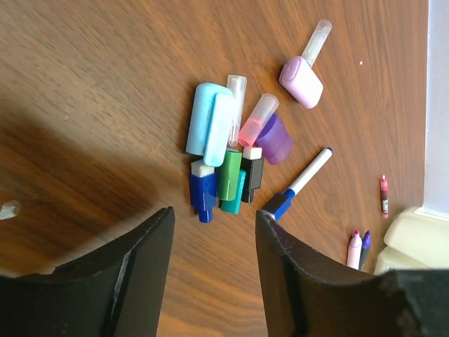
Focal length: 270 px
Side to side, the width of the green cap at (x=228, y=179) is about 1.2 centimeters.
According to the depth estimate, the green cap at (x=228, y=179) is 16.6 centimeters from the camera.
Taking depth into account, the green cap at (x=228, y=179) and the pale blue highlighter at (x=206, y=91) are 5.3 centimeters apart.
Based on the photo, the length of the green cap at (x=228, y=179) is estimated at 3.1 centimeters.
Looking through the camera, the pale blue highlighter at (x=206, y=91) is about 14.6 centimeters away.
